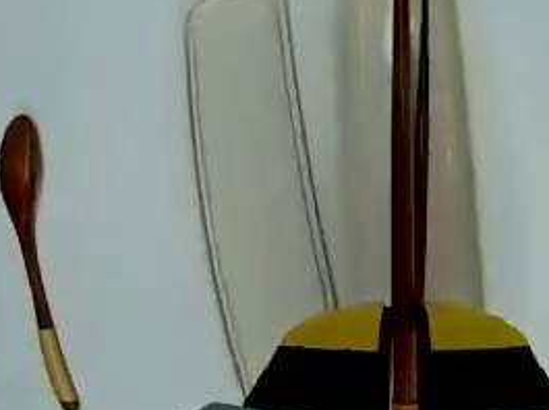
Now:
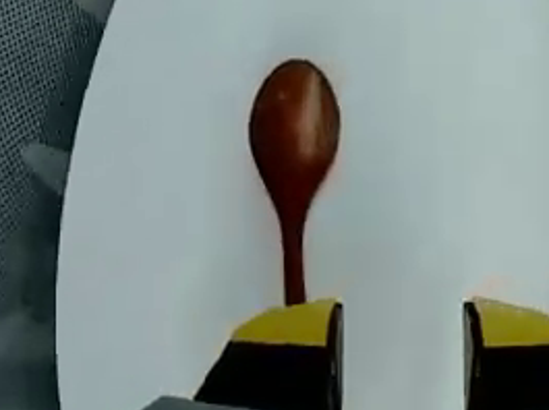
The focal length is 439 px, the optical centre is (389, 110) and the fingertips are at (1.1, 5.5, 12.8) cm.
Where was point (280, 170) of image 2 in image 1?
[14, 200]
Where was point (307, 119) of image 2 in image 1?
[21, 159]
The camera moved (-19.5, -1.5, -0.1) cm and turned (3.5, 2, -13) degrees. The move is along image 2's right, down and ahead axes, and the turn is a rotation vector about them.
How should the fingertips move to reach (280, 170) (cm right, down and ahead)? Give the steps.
Same point in image 1: (14, 200)
Lens distortion: too large to triangulate
Estimated depth ≈ 17.8 cm
Right of the camera = (x − centre x) × depth ÷ focal length = (280 − 389) × 17.8 ÷ 439 = -4.4 cm
Down from the camera = (y − centre y) × depth ÷ focal length = (170 − 110) × 17.8 ÷ 439 = 2.4 cm
Offset = (right, down, depth) − fingertips = (-4.4, 2.4, 17.8) − (1.1, 5.5, 12.8) = (-5.5, -3.1, 5.0) cm
If I closed now, would that point be between the fingertips? no
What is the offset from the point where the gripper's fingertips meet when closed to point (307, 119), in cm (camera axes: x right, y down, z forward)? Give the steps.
Same point in image 1: (21, 159)
Lens distortion: too large to triangulate
Estimated depth ≈ 18.4 cm
Right of the camera = (x − centre x) × depth ÷ focal length = (307 − 389) × 18.4 ÷ 439 = -3.4 cm
Down from the camera = (y − centre y) × depth ÷ focal length = (119 − 110) × 18.4 ÷ 439 = 0.4 cm
Offset = (right, down, depth) − fingertips = (-3.4, 0.4, 18.4) − (1.1, 5.5, 12.8) = (-4.5, -5.1, 5.6) cm
If I closed now, would that point be between the fingertips? no
